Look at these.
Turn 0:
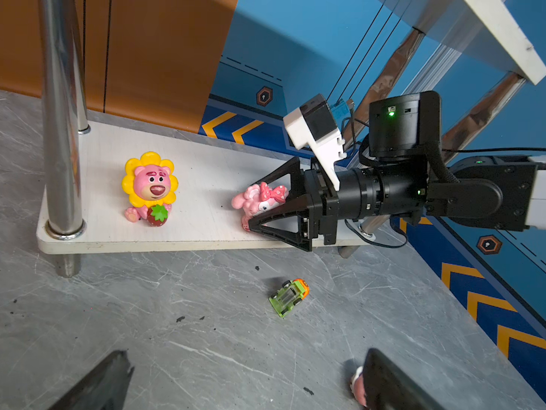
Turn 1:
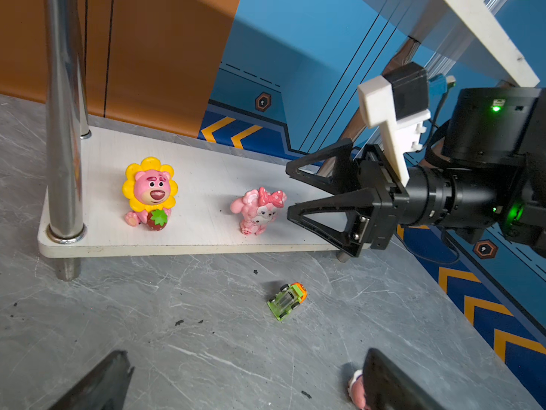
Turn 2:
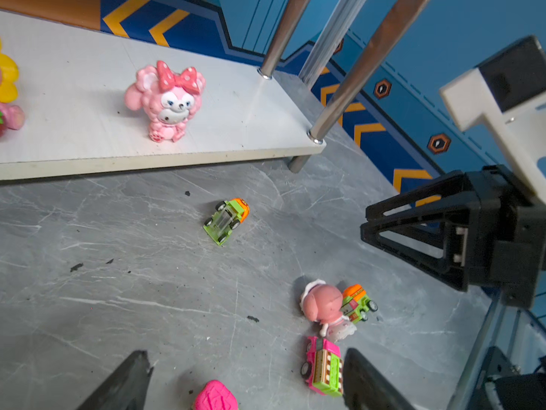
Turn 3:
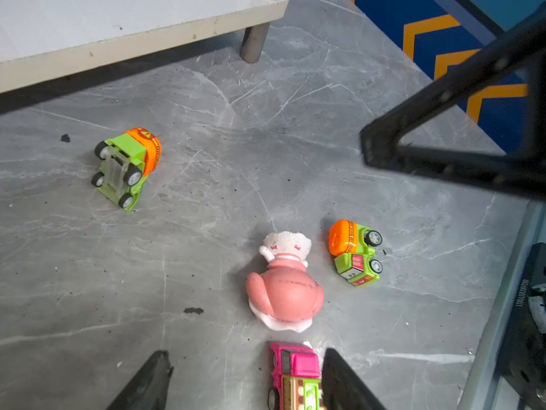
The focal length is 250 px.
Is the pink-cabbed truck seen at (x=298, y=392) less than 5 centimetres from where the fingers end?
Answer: No.
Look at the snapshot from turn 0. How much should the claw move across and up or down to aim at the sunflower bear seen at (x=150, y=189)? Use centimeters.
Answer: 9.0 centimetres to the left and 0.2 centimetres up.
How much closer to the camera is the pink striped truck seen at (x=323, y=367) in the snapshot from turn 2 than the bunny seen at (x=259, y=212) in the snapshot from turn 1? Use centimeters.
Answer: 7.5 centimetres.
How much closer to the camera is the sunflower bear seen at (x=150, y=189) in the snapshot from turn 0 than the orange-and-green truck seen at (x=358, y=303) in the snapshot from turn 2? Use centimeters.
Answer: 6.1 centimetres.
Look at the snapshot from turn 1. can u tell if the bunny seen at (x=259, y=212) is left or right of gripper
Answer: Right.
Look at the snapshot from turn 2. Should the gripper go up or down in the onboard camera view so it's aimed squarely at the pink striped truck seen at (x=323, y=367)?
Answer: Down.
